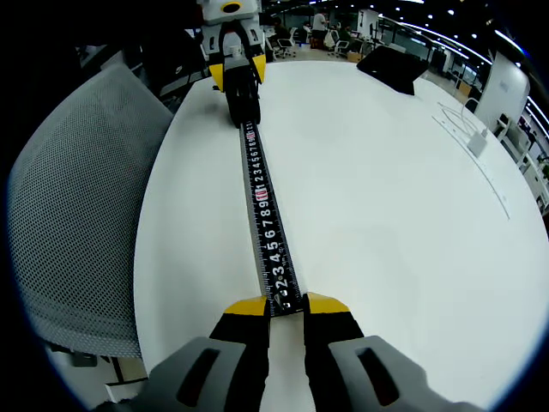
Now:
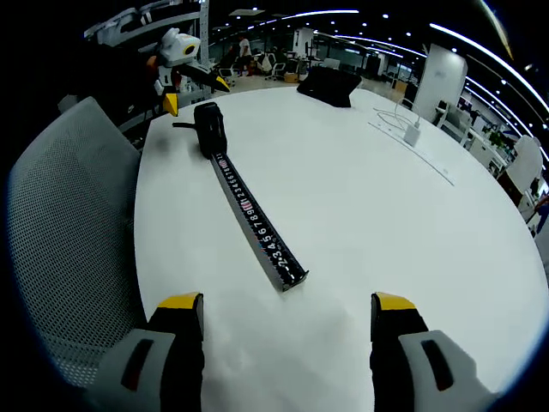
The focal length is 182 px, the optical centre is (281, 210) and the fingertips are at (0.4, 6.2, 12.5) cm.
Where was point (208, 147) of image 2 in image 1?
[237, 114]
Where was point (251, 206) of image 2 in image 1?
[267, 196]
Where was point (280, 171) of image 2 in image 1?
[317, 154]
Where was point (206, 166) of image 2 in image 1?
[233, 136]
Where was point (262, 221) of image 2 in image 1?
[274, 221]
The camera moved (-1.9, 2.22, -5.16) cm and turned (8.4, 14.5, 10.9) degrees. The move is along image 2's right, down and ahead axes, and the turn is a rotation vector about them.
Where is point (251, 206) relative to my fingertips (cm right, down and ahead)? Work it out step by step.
In image 1: (267, 196)
Lens distortion: small
Corrected for the turn = (267, 196) rotated by (-8.4, -14.5, -10.9) degrees = (219, 230)
Disparity in x = 219 - 251 = -32 px
Pixels from centre = 219 - 281 = -62 px
Depth = (focal length · move right - pixels from centre · move ahead) / disparity = (182 · (-1.9) - (-62) · (-5.16)) / (-32) = (-345.8 - 319.92) / (-32) = -665.72 / (-32) = 20.8 cm
Right of the camera = (x - centre x) · depth / focal length = (251 - 281) · 20.8 / 182 = -3.4 cm
Down from the camera = (y - centre y) · depth / focal length = (206 - 210) · 20.8 / 182 = -0.5 cm
Offset = (right, down, depth) - fingertips = (-3.4, -0.5, 20.8) - (0.4, 6.2, 12.5) = (-3.8, -6.7, 8.3) cm
Between the fingers? no
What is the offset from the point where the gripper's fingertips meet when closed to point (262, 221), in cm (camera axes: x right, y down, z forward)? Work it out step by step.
In image 1: (274, 221)
Lens distortion: small
Corrected for the turn = (274, 221) rotated by (-8.4, -14.5, -10.9) degrees = (231, 255)
Disparity in y = 255 - 221 = 34 px
Pixels from centre = 255 - 210 = 45 px
Depth = (focal length · move down - pixels from centre · move ahead) / disparity = (182 · 2.22 - 45 · (-5.16)) / 34 = (404.04 - (-232.2)) / 34 = 636.24 / 34 = 18.7 cm
Right of the camera = (x - centre x) · depth / focal length = (262 - 281) · 18.7 / 182 = -2.0 cm
Down from the camera = (y - centre y) · depth / focal length = (221 - 210) · 18.7 / 182 = 1.1 cm
Offset = (right, down, depth) - fingertips = (-2.0, 1.1, 18.7) - (0.4, 6.2, 12.5) = (-2.4, -5.1, 6.2) cm
Between the fingers? no
